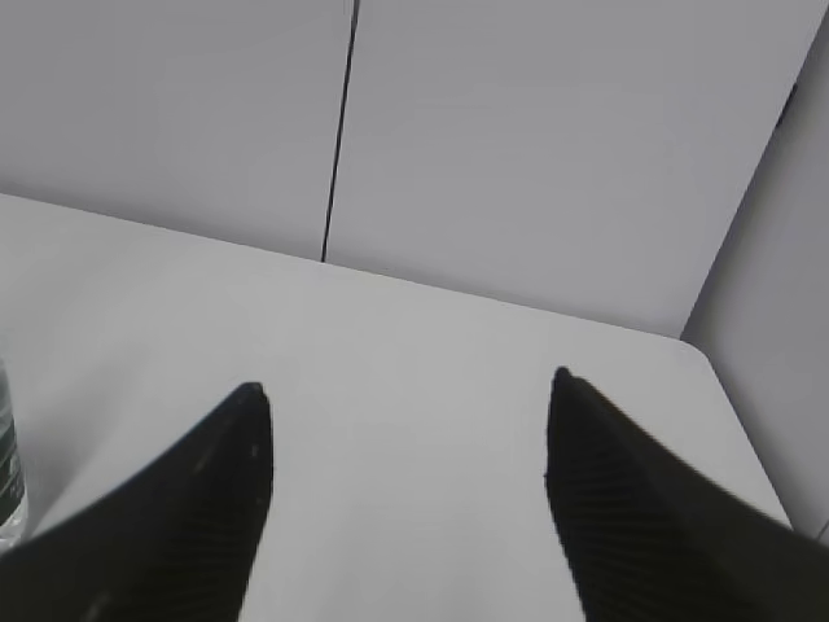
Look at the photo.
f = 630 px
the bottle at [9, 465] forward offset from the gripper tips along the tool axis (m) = 0.152
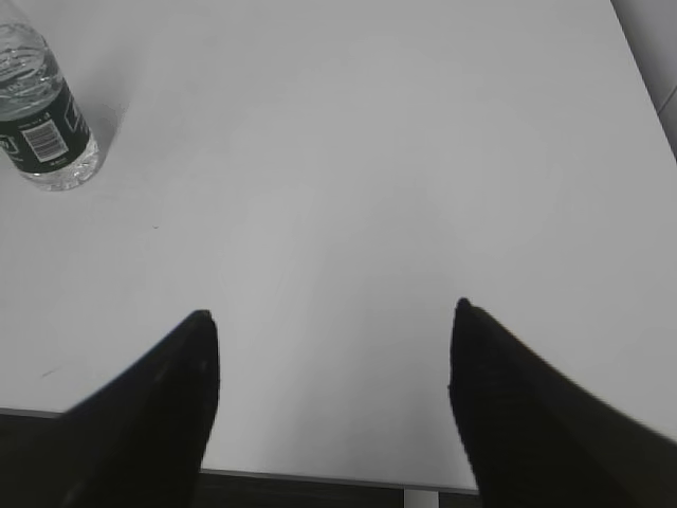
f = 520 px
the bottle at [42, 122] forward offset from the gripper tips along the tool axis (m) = 0.263
